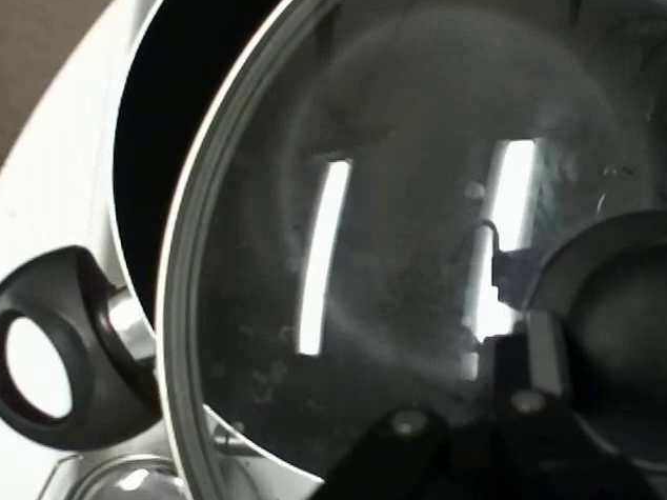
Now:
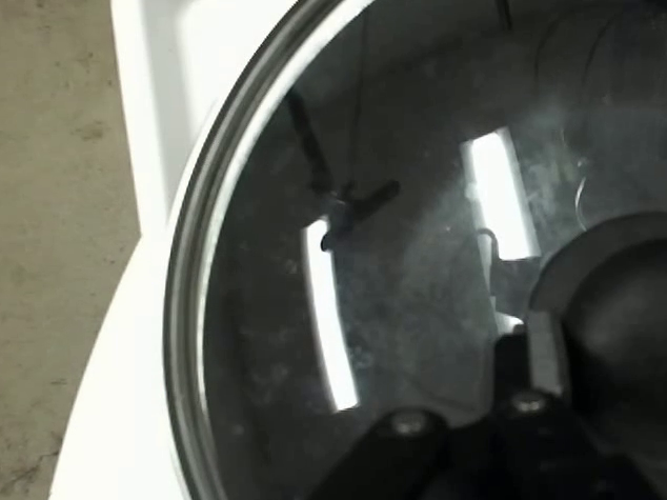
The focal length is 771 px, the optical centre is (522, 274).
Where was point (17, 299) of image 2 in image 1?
[39, 2]
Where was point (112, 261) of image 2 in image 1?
out of view
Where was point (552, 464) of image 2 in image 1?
on the gripper
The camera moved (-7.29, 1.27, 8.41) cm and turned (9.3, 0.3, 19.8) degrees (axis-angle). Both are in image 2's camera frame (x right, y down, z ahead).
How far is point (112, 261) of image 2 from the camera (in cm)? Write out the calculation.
Match in image 1: out of view, so can't triangulate
Depth by eye ≈ 105.9 cm
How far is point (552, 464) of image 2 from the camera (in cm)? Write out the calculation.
Match in image 1: it moves with the camera, so can't triangulate
Depth by eye ≈ 10.5 cm
